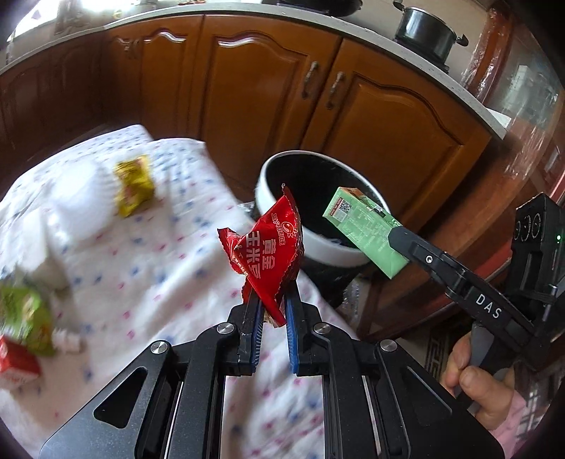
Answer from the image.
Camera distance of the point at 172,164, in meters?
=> 0.273 m.
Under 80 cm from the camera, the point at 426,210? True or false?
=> True.
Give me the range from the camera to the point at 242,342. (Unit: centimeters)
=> 6.9 cm.
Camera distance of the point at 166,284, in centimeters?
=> 17.3 cm.
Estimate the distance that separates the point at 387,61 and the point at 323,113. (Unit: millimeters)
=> 230 mm.
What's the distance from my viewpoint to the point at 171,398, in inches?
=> 1.9 in.
